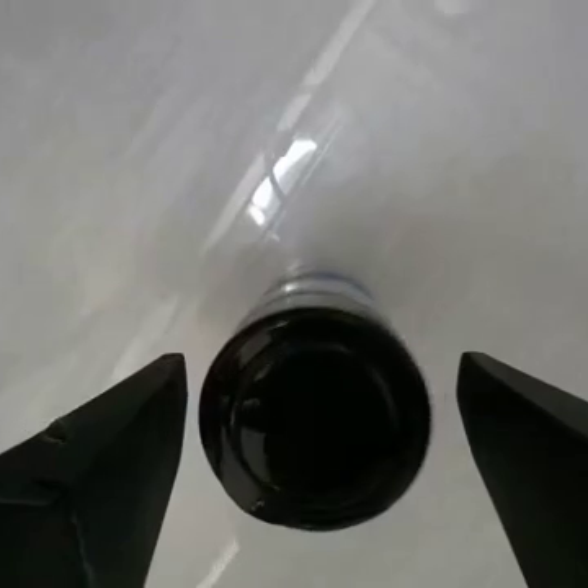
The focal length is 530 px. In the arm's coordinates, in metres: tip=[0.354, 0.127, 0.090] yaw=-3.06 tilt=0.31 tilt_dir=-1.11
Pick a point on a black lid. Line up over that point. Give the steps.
Black lid: at (312, 417)
Where the gripper would land: (337, 382)
Error right in the picture: about -0.004 m
Error up in the picture: about -0.004 m
Picture right, in the arm's axes = (cos(yaw), sin(yaw)) = (cos(-3.06), sin(-3.06)) = (-0.997, -0.082)
Picture up, in the arm's axes = (-sin(yaw), cos(yaw)) = (0.082, -0.997)
Move = error right * picture right + error up * picture up = -0.004 * (-0.997, -0.082) + (-0.004) * (0.082, -0.997) = (0.004, 0.004) m
Goal = tip + move = (0.354, 0.127) + (0.004, 0.004) = (0.358, 0.131) m
Length of the move = sqrt(0.004^2 + 0.004^2) = 0.006 m
Already lined up (within 0.02 m)? 0.006 < 0.02, so yes
